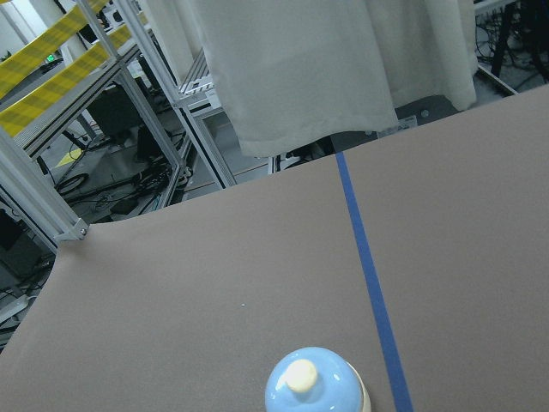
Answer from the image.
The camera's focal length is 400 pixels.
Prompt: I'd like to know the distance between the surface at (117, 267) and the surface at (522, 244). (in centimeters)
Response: 43.7 cm

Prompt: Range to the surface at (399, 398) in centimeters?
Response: 25.5 cm

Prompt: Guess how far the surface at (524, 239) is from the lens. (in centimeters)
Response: 31.2 cm

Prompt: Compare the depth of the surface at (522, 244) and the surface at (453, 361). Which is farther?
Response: The surface at (522, 244)

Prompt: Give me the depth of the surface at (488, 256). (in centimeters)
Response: 31.3 cm

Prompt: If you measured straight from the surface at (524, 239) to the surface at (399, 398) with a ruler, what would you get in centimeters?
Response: 16.2 cm

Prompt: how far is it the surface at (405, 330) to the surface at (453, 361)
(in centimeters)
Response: 3.9 cm

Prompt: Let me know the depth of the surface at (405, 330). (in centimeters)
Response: 29.0 cm

